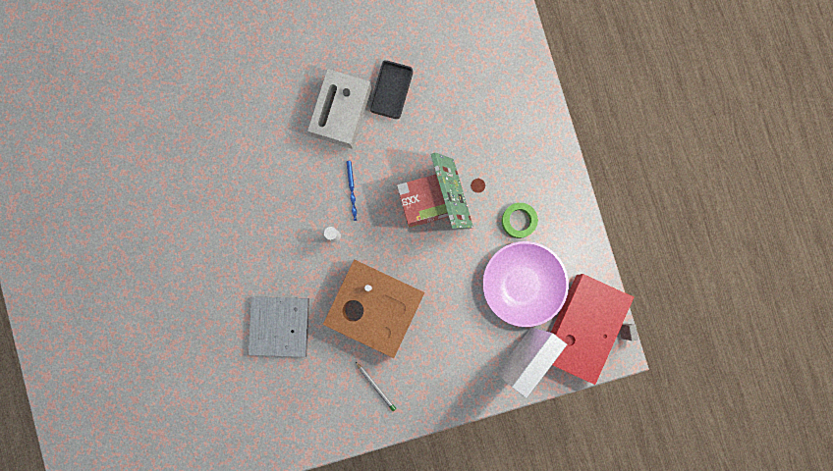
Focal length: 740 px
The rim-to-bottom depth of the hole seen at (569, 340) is 1.1 cm.
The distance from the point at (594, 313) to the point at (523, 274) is 11.7 cm.
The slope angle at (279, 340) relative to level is 2 deg.
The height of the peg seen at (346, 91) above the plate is 0.8 cm.
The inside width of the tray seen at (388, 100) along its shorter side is 4.2 cm.
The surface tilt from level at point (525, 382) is 1 deg.
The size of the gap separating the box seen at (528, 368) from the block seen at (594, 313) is 0.6 cm.
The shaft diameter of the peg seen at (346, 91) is 1.1 cm.
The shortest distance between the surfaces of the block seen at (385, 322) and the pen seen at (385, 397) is 3.1 cm.
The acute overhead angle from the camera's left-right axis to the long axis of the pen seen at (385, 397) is 51 deg.
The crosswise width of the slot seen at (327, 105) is 1.2 cm.
